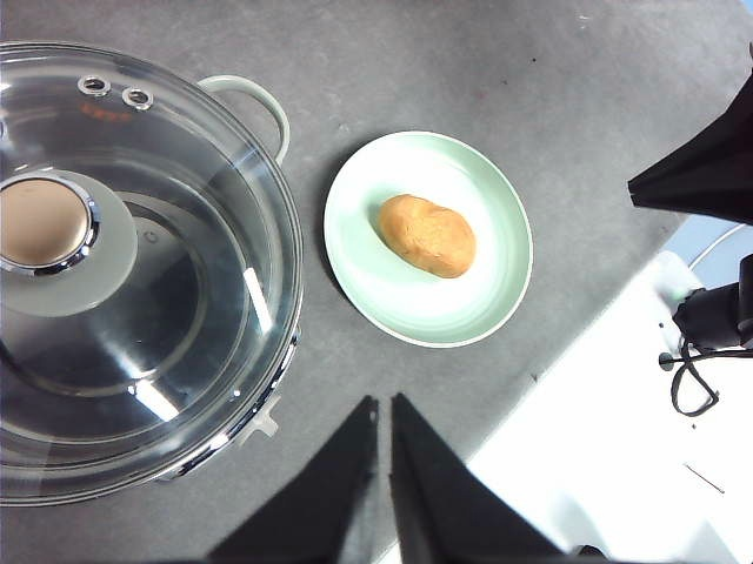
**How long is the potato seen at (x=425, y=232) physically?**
Around 9.2 centimeters

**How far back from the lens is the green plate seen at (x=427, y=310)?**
Around 48.8 centimeters

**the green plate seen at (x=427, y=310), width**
Around 20.5 centimeters

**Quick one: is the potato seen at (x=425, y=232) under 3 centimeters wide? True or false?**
False

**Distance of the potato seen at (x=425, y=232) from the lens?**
Around 45.4 centimeters

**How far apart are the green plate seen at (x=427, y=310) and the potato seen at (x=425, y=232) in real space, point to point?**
Around 7.7 centimeters

